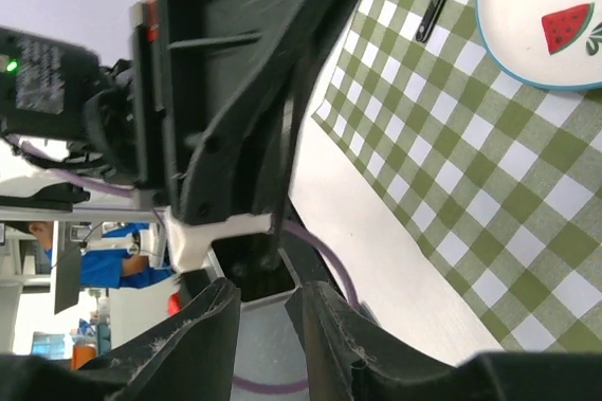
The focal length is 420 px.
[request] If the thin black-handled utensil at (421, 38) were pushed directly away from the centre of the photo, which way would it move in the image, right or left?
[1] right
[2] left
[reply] [1]
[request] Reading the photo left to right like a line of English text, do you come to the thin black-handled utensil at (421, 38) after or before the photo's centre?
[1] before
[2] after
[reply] [2]
